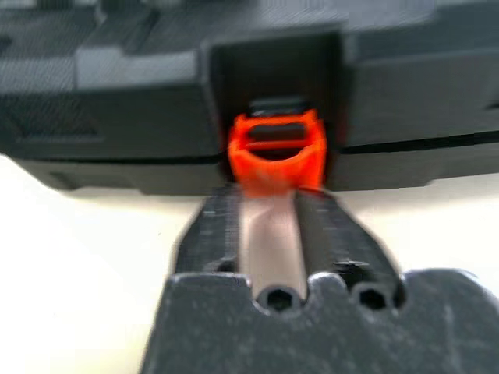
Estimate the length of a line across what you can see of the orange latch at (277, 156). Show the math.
Actual span ≈ 2.4 cm
Edge pixels: (275, 116), (280, 193)
Span in pixels = √((280 − 275)² + (193 − 116)²) = 77 px
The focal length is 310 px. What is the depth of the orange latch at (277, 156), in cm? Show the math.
Depth = focal length × actual span ÷ span in pixels = 310 × 2.4 ÷ 77 = 9.7 cm
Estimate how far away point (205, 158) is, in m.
0.102
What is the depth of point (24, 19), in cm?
11.4
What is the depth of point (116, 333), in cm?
10.5
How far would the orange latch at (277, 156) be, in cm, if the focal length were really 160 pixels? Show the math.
Depth = focal length × actual span ÷ span in pixels = 160 × 2.4 ÷ 77 = 5.0 cm
